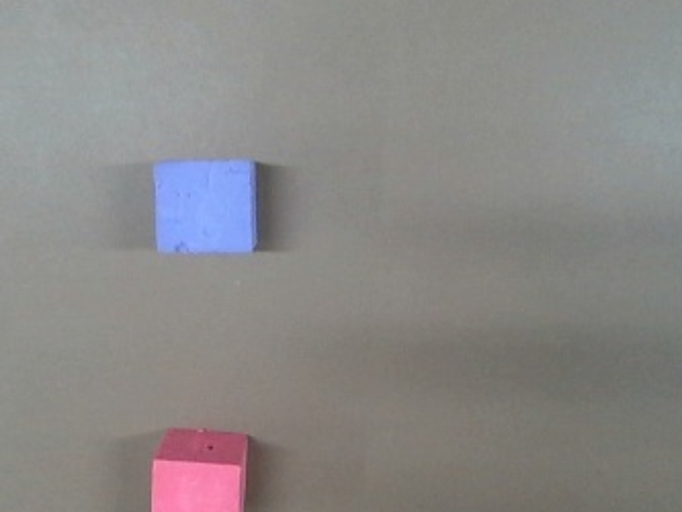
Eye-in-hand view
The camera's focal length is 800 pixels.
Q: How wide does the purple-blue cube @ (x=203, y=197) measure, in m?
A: I'd estimate 0.063 m.
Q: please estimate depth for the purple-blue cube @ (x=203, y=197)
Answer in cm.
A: 50.7 cm, roughly.
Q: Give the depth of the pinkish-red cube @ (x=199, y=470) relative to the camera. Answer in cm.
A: About 53.5 cm from the camera.
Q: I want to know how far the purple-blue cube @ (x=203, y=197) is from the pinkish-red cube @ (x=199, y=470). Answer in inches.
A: Roughly 7.2 in in a straight line.
